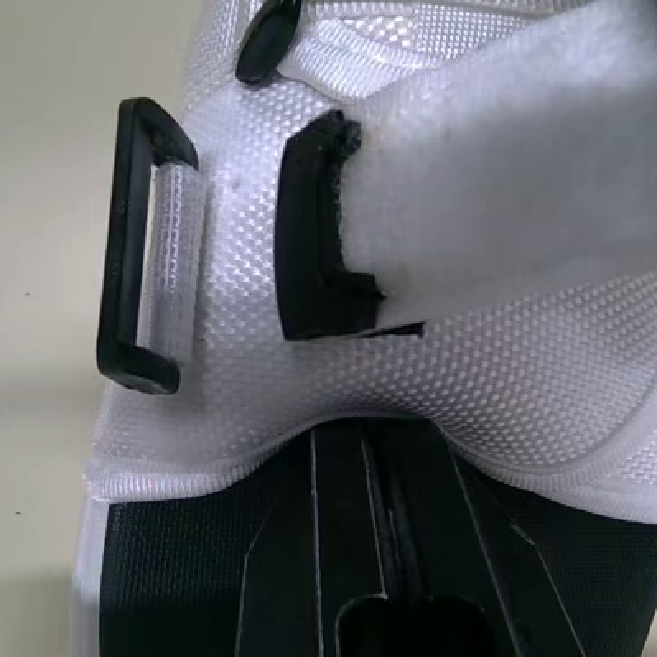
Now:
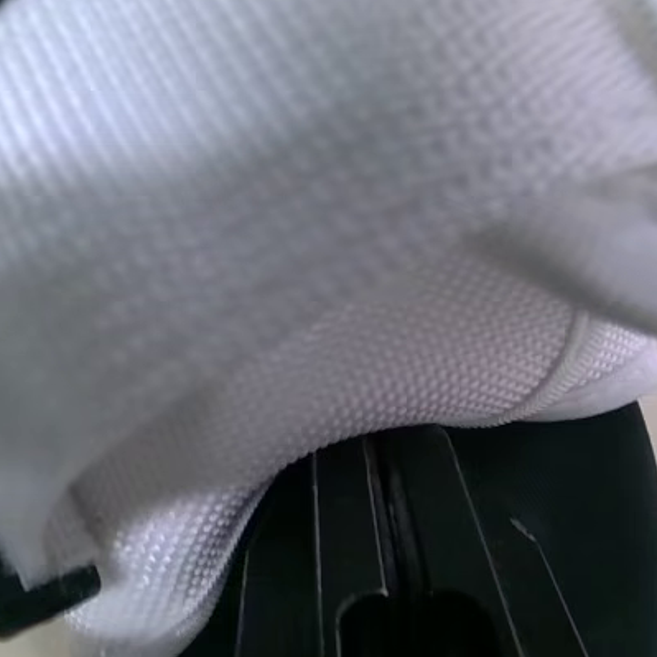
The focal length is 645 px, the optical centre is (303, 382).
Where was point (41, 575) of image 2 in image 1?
moved
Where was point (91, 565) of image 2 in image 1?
on the gripper
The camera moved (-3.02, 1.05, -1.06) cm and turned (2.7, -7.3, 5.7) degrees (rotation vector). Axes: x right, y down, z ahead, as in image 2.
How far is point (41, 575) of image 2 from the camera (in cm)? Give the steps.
Match in image 1: it moved, so can't triangulate
Depth by eye ~ 6.5 cm
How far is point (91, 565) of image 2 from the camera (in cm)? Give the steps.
Match in image 1: it moves with the camera, so can't triangulate
Depth by eye ~ 6.8 cm
